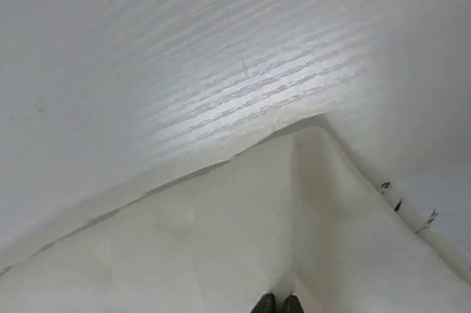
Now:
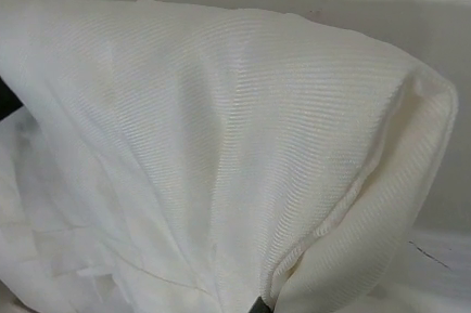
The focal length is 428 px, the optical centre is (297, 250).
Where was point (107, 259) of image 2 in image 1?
out of view
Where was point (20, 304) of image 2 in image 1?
out of view
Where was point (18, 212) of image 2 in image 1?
out of view
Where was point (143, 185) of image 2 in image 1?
out of view
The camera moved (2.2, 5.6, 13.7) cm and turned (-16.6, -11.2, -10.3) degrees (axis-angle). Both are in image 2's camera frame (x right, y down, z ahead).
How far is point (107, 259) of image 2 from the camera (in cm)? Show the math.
Match in image 1: out of view, so can't triangulate
Depth ≈ 26.6 cm
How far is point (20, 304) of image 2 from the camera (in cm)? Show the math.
Match in image 1: out of view, so can't triangulate
Depth ≈ 73.5 cm
